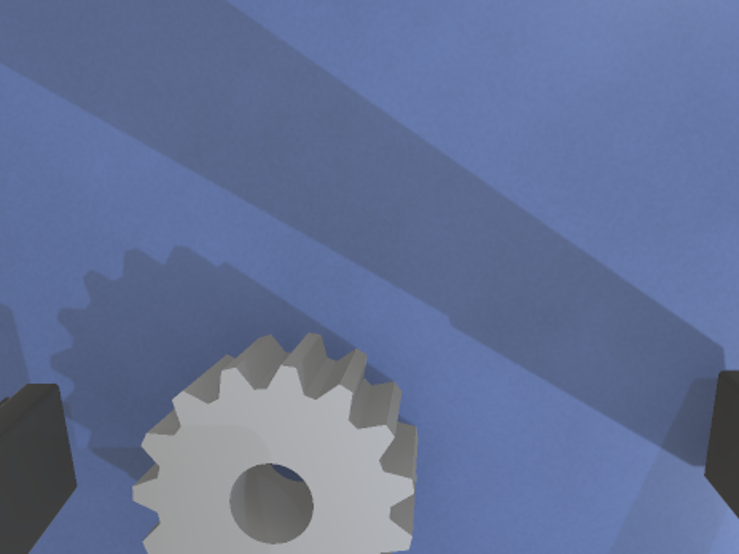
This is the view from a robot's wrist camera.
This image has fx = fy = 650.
Q1. Give the depth of the gear near 290,435 relative to the camera.
A1. The depth is 90 millimetres.

Q2. How far is the tray near 398,222 from where the picture was taken?
A2. The camera is 103 millimetres from the tray near 398,222.

Q3. Compute the depth of pixel 695,150 in camera coordinates.
A3. Its depth is about 97 millimetres.

Q4. For this image, determine the depth of pixel 327,365.
A4. Pixel 327,365 sits about 104 millimetres away.

Q5. How much distance separates the camera from pixel 652,27?
A5. I'd say 95 millimetres.

